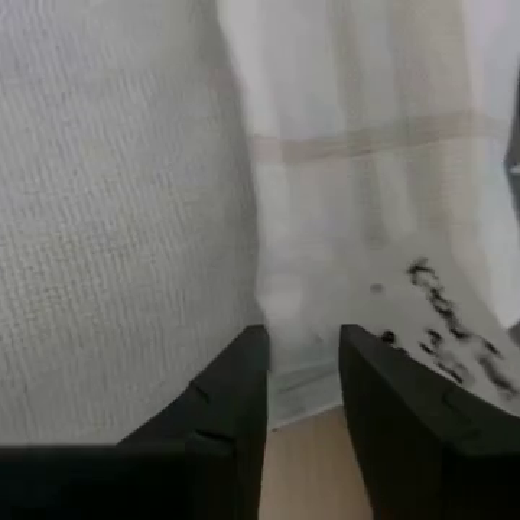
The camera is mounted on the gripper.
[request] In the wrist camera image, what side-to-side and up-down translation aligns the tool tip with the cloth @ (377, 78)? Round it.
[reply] right 2 centimetres, then up 6 centimetres
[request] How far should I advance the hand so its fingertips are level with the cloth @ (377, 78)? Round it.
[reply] 4 centimetres
